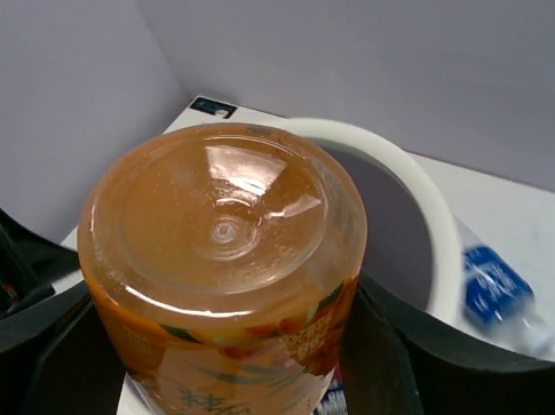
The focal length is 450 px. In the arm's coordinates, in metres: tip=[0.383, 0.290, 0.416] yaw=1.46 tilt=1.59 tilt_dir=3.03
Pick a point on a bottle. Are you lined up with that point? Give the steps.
Bottle: at (223, 233)
Spot straight below the gripper: (236, 267)
Error right in the image ≈ 0.012 m, ignoring height (the point only appears left of the landing spot because of the viewpoint)
Error up in the image ≈ -0.022 m, ignoring height (the point only appears above the landing spot because of the viewpoint)
Image right, in the arm's axes = (cos(yaw), sin(yaw)) = (cos(1.46), sin(1.46)) = (0.111, 0.994)
Image up, in the arm's axes = (-sin(yaw), cos(yaw)) = (-0.994, 0.111)
Move = error right × image right + error up × image up = 0.012 × (0.111, 0.994) + (-0.022) × (-0.994, 0.111) = (0.023, 0.009) m
Target = tip + move = (0.383, 0.290) + (0.023, 0.009) = (0.406, 0.299) m
Length of the move = √(0.023² + 0.009²) = 0.025 m
Lined up (within 0.02 m)? 0.025 ≥ 0.02, so no
